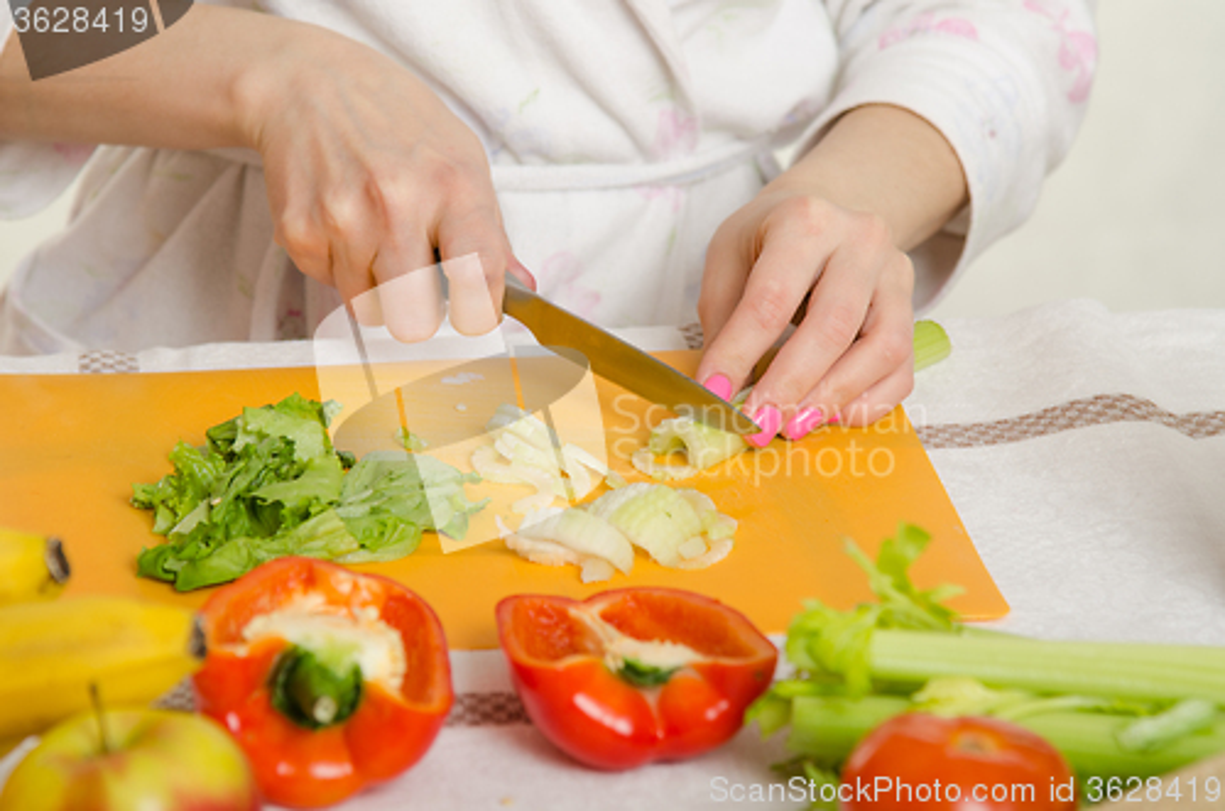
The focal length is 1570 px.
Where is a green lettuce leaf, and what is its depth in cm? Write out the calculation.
Location: (290, 498)
Edges: (135, 505), (478, 479)
Span in pixels = sqrt((478 - 135)^2 + (505 - 479)^2) = 344 px
True span ≈ 12.1 cm
Distance from the camera = focal length * true span / span in pixels = 1570 * 12.1 / 344 = 55.2 cm
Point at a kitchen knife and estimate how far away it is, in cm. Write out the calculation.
Location: (623, 361)
Edges: (505, 295), (758, 432)
Span in pixels = sqrt((758 - 505)^2 + (432 - 295)^2) = 288 px
True span ≈ 11.1 cm
Distance from the camera = focal length * true span / span in pixels = 1570 * 11.1 / 288 = 60.5 cm
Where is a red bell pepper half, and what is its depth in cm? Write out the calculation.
Location: (633, 672)
Edges: (508, 660), (768, 682)
Span in pixels = sqrt((768 - 508)^2 + (682 - 660)^2) = 261 px
True span ≈ 7.4 cm
Distance from the camera = focal length * true span / span in pixels = 1570 * 7.4 / 261 = 44.5 cm
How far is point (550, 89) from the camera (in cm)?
71.5
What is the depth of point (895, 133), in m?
0.712
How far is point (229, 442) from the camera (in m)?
0.584
